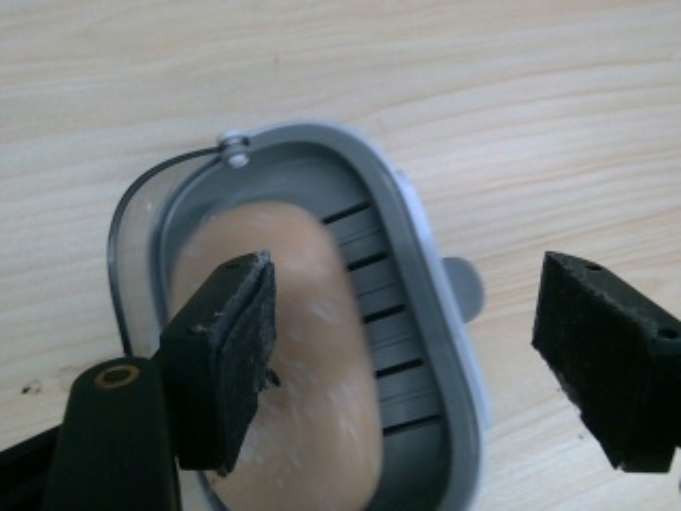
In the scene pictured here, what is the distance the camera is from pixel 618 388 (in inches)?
2.77

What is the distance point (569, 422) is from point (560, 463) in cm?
1.6

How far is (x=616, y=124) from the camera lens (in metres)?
0.219

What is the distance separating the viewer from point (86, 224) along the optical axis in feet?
0.587

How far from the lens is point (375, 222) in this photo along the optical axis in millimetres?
140

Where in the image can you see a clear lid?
(133,226)

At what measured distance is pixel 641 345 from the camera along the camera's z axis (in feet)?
0.214

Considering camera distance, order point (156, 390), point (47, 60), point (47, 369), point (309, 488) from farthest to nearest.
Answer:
point (47, 60), point (47, 369), point (309, 488), point (156, 390)

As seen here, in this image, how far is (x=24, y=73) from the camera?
18.8 centimetres

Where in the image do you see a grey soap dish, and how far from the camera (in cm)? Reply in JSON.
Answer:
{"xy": [437, 320], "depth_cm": 12.6}

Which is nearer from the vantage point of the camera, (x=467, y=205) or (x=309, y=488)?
(x=309, y=488)

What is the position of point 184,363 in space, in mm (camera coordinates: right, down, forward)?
(-22, 15, 67)

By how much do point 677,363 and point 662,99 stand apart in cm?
22.4

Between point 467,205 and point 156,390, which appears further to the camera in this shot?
point 467,205

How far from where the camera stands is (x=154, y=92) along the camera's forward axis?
193mm

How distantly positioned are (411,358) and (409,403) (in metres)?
0.013

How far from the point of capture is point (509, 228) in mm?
200

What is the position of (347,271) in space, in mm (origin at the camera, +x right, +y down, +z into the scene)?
(3, 5, 143)
